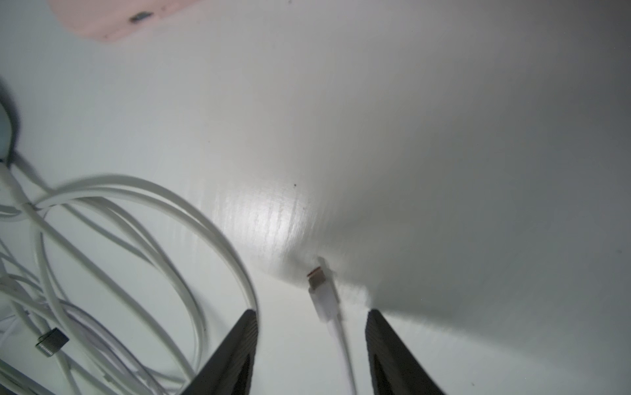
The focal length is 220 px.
tcp to the pink phone along the approach axis, how far
In inches, please. Reply in plain English. In the pointing direction, the distance still to close between the jaws and the pink phone is 1.7 in.
what in-plane offset gets the end effector aligned with the pink phone in the wrist cam view
In inches, please. Reply in plain English. Before approaching the pink phone, the arm must first move 3.3 in left and 4.2 in up.
